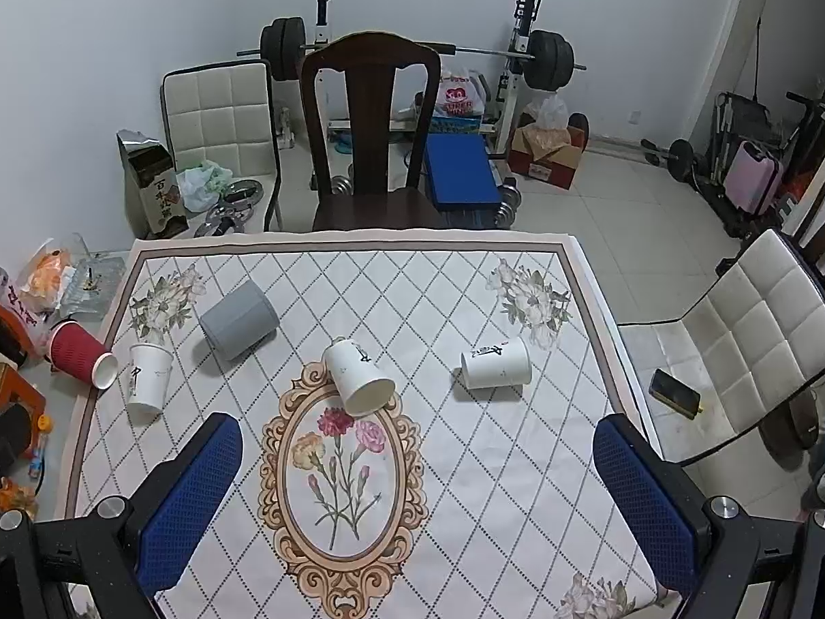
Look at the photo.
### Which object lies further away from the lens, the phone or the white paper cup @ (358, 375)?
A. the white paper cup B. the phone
B. the phone

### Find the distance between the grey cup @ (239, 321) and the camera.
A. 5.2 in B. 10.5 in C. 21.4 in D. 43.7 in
C. 21.4 in

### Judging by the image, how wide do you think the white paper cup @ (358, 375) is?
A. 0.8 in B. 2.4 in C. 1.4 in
B. 2.4 in

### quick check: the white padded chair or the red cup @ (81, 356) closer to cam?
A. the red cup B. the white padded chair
A. the red cup

